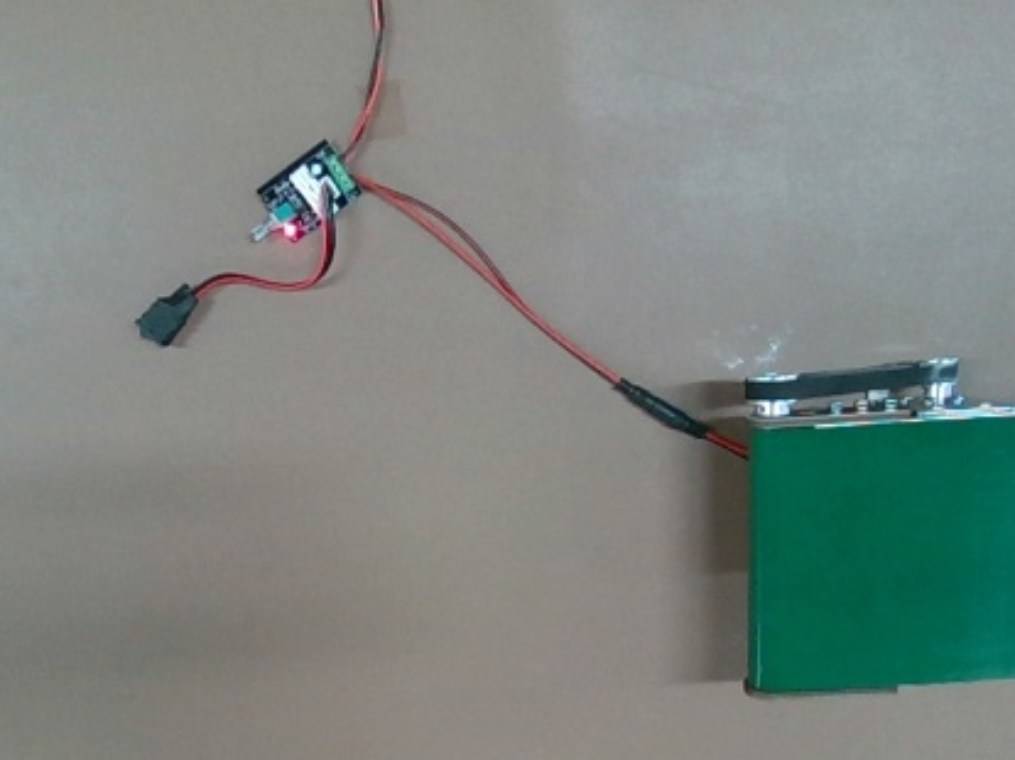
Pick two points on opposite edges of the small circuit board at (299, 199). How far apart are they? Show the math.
Real size ≈ 6.4 cm
Opposite edges: (254, 233), (345, 166)
Size in the image = √((345 - 254)² + (233 - 166)²) = 113 px
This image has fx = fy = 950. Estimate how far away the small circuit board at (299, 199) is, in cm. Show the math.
Depth = focal length · real size / size in the image = 950 · 6.4 / 113 = 53.8 cm
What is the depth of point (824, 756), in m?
0.614
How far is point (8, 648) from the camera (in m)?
0.611
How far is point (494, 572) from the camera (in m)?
0.590
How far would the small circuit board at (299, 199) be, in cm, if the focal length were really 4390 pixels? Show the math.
Depth = focal length · real size / size in the image = 4390 · 6.4 / 113 = 248.6 cm
